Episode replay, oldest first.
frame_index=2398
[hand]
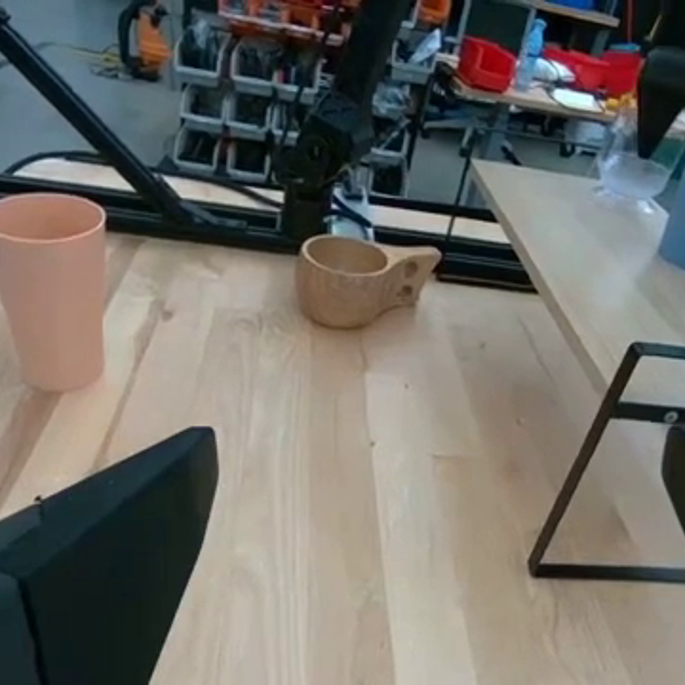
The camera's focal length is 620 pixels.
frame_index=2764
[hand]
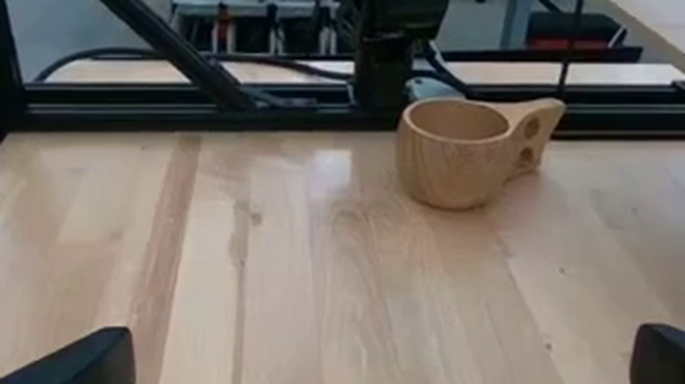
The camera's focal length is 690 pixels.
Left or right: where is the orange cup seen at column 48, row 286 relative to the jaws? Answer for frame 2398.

left

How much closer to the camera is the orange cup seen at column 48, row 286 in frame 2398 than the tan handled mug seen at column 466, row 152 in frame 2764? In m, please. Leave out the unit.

0.112

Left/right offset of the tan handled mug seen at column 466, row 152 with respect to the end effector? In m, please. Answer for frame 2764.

right: 0.103

